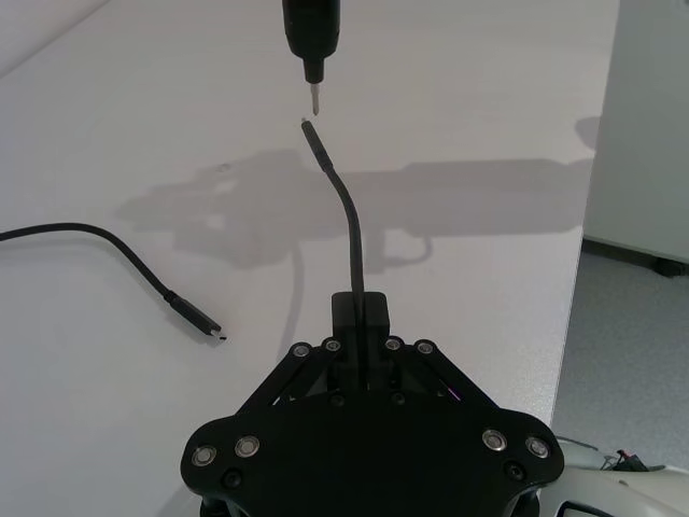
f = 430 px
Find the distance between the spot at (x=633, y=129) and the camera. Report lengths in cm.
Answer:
105.7 centimeters.
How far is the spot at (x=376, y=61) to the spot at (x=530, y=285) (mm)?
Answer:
244 millimeters.
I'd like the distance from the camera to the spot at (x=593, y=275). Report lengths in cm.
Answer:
138.5 centimeters.
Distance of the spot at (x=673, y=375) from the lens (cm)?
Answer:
116.7 centimeters.
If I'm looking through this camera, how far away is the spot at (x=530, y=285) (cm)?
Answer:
23.5 centimeters.
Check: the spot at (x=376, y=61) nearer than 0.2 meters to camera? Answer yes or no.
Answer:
No.
